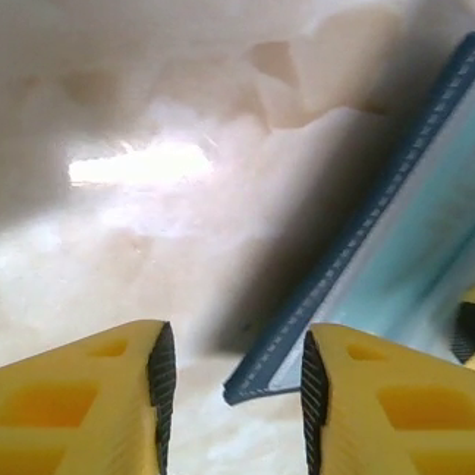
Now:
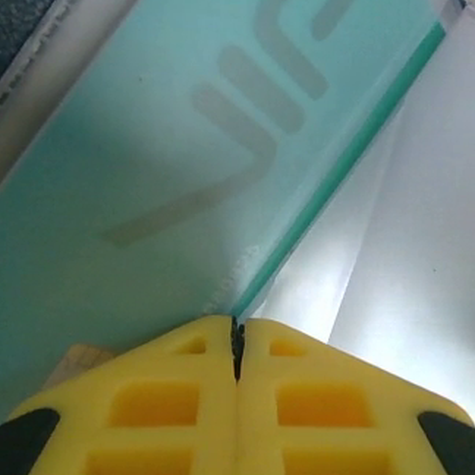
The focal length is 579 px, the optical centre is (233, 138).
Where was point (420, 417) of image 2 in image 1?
on the gripper
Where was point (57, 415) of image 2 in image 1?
on the gripper
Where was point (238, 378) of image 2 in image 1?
on the gripper
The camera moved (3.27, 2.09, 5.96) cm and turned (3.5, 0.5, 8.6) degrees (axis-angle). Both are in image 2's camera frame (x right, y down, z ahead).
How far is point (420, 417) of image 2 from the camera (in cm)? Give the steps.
Same point in image 1: it moves with the camera, so can't triangulate
Estimated depth ≈ 6.2 cm
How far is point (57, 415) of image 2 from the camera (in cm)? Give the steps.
Same point in image 1: it moves with the camera, so can't triangulate
Estimated depth ≈ 6.2 cm
